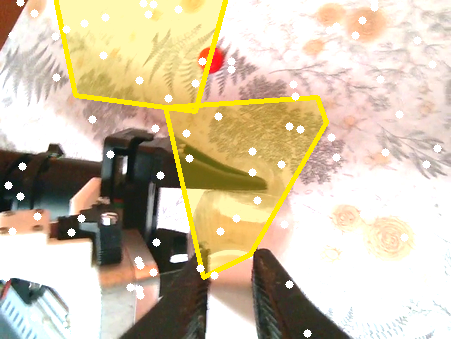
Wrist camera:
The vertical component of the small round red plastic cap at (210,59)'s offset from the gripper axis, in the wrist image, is 4.4 cm up.
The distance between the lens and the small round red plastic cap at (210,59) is 32.6 cm.
